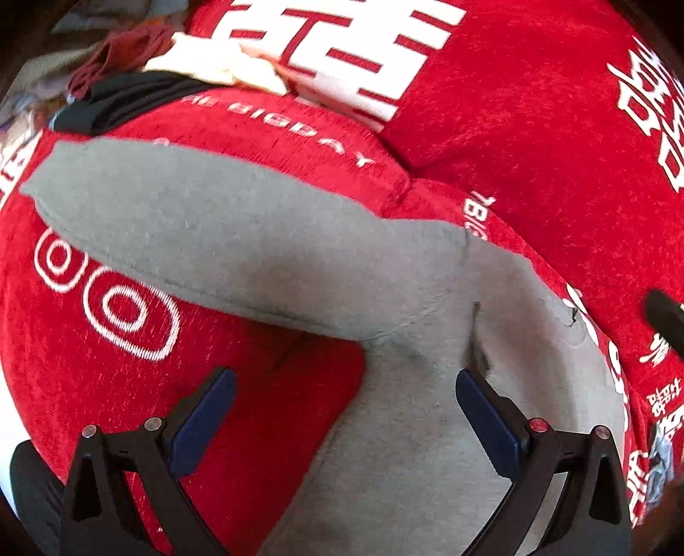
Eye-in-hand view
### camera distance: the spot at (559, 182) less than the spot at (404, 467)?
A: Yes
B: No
B

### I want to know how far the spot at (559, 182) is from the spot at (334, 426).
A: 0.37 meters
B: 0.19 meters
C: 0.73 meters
A

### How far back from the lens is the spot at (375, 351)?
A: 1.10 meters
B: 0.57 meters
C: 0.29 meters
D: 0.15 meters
D

